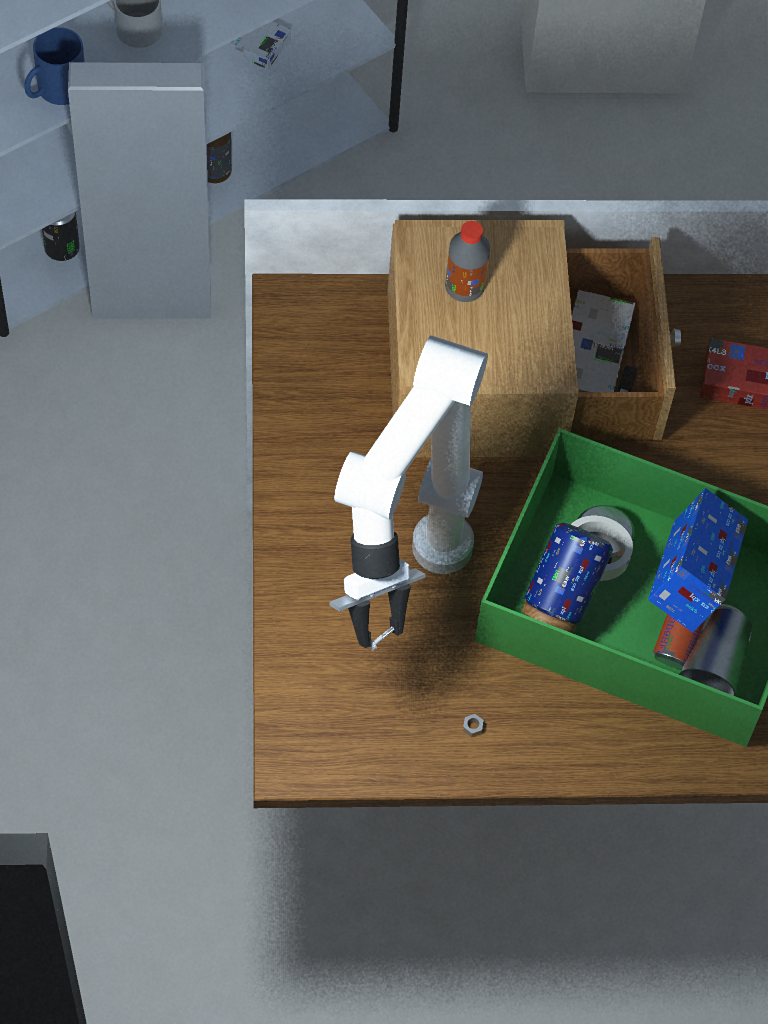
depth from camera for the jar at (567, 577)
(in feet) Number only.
10.8
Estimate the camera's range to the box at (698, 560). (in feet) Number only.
10.5
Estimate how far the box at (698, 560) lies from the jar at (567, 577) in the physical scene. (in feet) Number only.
0.6
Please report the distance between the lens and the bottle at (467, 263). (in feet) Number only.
11.1
